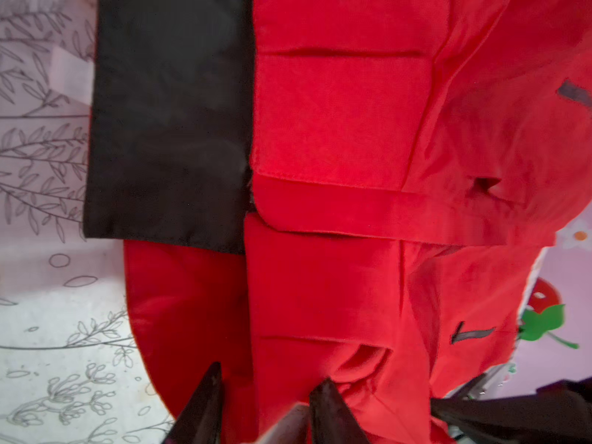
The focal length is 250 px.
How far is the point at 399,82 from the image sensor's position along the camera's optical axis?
98 mm

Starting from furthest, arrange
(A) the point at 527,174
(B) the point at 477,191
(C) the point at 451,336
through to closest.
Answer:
(C) the point at 451,336, (A) the point at 527,174, (B) the point at 477,191

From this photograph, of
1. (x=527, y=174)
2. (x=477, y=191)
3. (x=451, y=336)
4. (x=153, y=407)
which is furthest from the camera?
(x=451, y=336)

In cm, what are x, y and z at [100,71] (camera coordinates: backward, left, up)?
(-8.1, 6.8, 4.9)

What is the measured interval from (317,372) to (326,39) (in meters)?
0.106

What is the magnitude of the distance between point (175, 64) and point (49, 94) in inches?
1.72

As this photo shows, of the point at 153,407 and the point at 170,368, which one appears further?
the point at 153,407

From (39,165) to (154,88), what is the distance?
49 millimetres

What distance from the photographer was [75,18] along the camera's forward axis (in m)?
0.076

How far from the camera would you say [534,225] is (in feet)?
1.027

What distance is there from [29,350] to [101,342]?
2.5 centimetres

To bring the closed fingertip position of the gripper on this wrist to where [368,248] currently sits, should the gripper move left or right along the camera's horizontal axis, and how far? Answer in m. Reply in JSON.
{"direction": "right", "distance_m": 0.037}

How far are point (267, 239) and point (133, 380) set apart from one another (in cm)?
10.7

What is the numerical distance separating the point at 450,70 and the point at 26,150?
17.4 centimetres

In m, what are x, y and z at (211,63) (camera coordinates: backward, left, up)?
(-0.086, 0.030, 0.052)

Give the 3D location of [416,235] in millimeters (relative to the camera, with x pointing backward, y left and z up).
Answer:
(-114, -52, -6)

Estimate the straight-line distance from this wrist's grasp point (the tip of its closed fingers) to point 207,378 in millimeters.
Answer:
25

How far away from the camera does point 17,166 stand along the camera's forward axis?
7.7cm

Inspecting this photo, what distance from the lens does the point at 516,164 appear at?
242 millimetres

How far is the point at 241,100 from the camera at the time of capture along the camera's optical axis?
9.2 cm

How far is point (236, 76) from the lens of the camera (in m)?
0.089

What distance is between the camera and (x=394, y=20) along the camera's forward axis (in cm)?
9.6

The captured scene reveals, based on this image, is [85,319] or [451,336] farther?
[451,336]

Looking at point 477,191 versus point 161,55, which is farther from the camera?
point 477,191

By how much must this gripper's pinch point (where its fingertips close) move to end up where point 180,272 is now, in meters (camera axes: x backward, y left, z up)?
(-0.010, 0.041, 0.031)

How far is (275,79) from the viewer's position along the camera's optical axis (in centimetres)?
8.9

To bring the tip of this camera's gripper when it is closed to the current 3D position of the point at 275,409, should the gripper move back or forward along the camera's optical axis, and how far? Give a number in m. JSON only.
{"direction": "back", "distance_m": 0.021}
